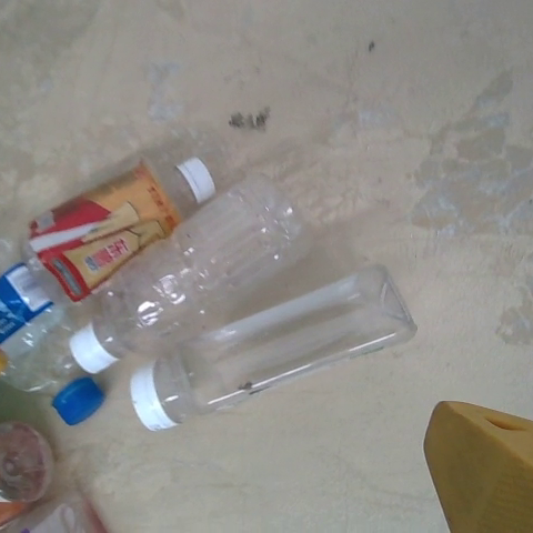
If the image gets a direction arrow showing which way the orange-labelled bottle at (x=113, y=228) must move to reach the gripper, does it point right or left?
right
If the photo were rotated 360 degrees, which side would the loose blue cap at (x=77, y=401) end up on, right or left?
left
